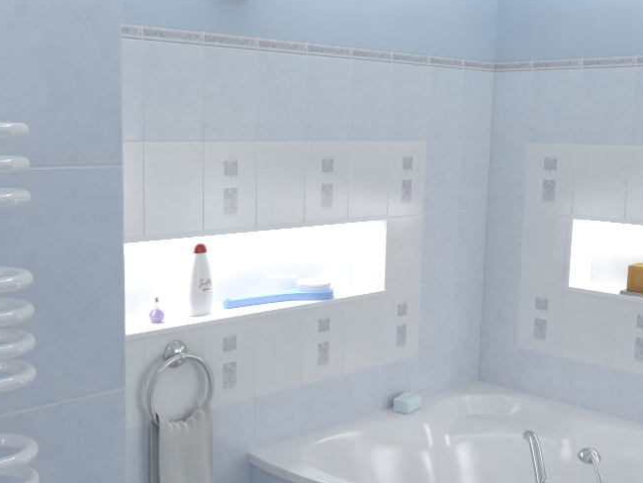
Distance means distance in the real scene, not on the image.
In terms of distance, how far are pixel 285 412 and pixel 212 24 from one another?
155cm

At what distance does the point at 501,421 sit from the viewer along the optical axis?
4170 millimetres

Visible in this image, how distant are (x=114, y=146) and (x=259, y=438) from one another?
2.42 meters

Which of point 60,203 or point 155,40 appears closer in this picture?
point 60,203

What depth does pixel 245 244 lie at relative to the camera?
3575 mm

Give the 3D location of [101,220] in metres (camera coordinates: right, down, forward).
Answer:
(-0.32, -0.03, 1.25)

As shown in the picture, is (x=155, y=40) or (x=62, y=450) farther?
(x=155, y=40)

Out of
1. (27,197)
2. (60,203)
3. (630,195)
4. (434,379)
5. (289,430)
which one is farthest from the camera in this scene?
(434,379)

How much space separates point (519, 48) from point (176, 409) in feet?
7.75

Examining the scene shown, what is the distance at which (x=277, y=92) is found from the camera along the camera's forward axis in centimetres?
335

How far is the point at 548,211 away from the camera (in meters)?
4.17

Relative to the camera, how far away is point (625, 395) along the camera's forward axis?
13.0 feet

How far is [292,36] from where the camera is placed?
3.38 m

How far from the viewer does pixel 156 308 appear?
3.17 m

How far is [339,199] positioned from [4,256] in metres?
2.56

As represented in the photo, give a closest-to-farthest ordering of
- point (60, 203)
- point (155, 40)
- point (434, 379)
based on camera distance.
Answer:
point (60, 203) < point (155, 40) < point (434, 379)

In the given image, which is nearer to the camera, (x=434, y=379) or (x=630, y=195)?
(x=630, y=195)

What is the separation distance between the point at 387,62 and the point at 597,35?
0.96m

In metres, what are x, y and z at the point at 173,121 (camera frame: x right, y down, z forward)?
(-0.51, -0.42, 3.03)

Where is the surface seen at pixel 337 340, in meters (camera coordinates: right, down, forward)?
(0.07, 0.43, 3.75)

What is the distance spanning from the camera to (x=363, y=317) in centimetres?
384

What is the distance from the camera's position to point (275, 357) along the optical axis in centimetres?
350

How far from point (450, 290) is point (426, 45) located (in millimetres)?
1169
